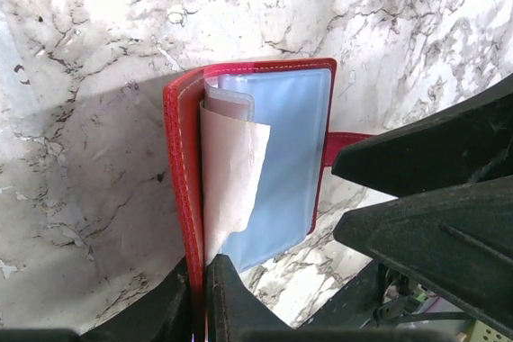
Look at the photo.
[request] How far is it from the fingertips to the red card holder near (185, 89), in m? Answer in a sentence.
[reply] The distance from the fingertips to the red card holder is 0.065 m.
